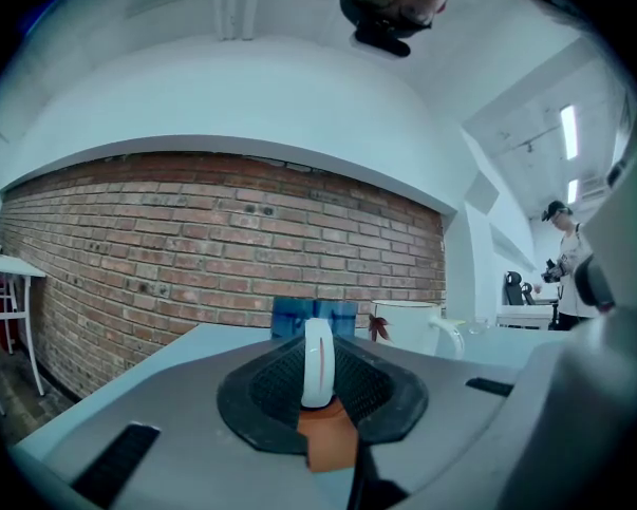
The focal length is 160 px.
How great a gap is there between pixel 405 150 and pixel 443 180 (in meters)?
0.322

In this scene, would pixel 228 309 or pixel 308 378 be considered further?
pixel 228 309

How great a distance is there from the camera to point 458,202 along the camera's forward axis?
0.783m

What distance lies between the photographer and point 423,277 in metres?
0.774

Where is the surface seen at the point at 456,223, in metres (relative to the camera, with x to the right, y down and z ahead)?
(0.856, -0.201, 0.804)

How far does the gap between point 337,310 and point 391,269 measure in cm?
68.4

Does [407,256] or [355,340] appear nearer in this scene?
[355,340]

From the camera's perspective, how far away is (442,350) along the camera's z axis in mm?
354

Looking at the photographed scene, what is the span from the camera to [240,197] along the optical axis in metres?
0.564

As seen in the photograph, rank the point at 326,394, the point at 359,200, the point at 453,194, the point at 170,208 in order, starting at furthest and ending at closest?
the point at 453,194 > the point at 359,200 > the point at 170,208 > the point at 326,394

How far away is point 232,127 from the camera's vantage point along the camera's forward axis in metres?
0.463

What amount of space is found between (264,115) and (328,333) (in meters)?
0.777

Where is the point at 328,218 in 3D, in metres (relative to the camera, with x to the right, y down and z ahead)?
(0.040, -0.156, 0.660)

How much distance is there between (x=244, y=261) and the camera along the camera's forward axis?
535 mm

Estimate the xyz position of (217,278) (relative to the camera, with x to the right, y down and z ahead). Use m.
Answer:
(-0.353, 0.080, 0.495)

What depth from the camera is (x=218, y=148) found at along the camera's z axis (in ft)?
1.643

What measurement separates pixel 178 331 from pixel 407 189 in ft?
3.736

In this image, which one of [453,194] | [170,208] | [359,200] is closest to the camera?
[170,208]

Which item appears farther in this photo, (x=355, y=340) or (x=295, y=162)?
(x=295, y=162)

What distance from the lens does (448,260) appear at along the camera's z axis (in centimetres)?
83.7

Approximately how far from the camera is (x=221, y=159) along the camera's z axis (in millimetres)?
561

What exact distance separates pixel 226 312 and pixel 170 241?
33.9 centimetres

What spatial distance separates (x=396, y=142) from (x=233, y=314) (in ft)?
3.633
